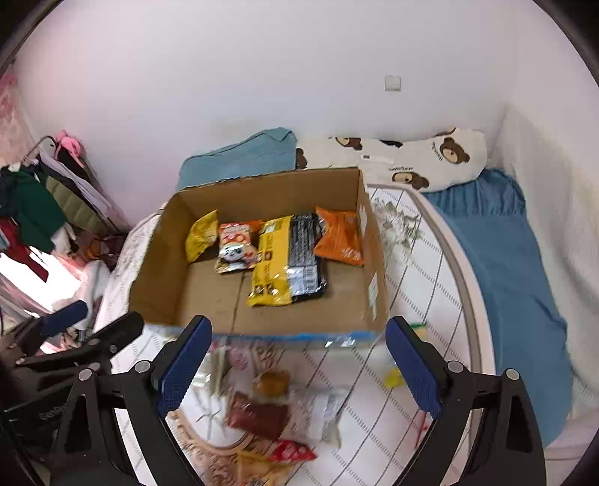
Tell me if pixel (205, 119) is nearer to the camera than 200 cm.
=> yes
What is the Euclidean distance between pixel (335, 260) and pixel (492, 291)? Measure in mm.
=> 286 mm
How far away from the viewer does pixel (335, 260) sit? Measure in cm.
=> 36.2 cm
